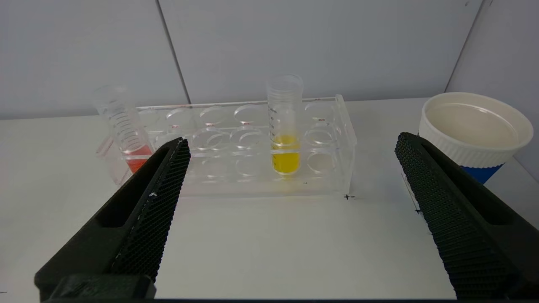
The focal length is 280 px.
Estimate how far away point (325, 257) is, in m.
0.24
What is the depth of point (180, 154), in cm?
11.5
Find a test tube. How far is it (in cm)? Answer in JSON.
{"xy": [118, 112], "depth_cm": 25.2}
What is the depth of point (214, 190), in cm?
29.8
